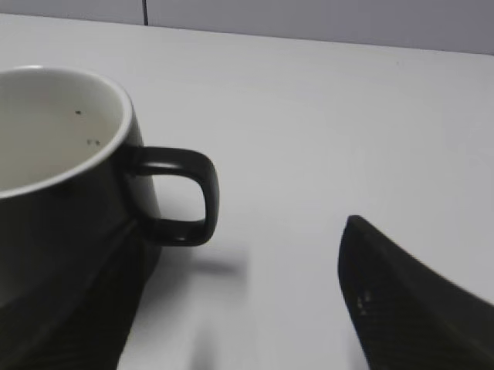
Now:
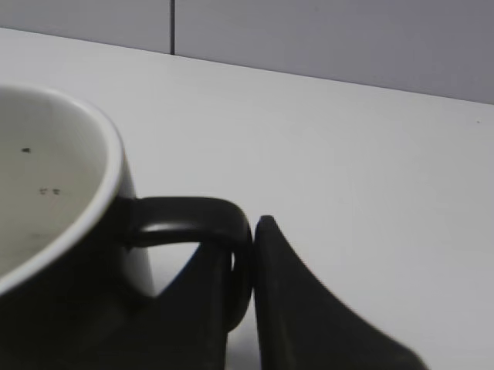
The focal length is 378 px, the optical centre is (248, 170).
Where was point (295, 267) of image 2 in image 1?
on the gripper
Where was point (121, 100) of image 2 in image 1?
[112, 65]
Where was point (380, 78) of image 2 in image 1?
[319, 32]
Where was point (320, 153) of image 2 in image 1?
[270, 92]
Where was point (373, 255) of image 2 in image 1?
[306, 154]
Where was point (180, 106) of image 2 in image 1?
[159, 66]
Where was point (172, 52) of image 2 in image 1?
[146, 23]
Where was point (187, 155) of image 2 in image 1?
[170, 101]
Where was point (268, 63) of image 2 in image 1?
[228, 26]
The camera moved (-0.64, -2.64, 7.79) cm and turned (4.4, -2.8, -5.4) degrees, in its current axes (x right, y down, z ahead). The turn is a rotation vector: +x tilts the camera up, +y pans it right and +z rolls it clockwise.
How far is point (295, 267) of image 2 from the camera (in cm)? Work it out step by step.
Match in image 1: it moves with the camera, so can't triangulate
Depth ~ 8.9 cm
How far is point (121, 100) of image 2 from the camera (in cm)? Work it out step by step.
Match in image 1: (112, 65)
Lens distortion: small
Corrected for the turn = (112, 65) rotated by (-4.4, 2.8, 5.4) degrees = (144, 86)
Disparity in x = 144 - 121 = 23 px
Pixels from centre = 144 - 248 = -104 px
Depth = (focal length * move right - pixels from centre * move ahead) / disparity = (378 * (-0.64) - (-104) * 7.79) / 23 = (-241.92 - (-810.16)) / 23 = 568.24 / 23 = 24.7 cm
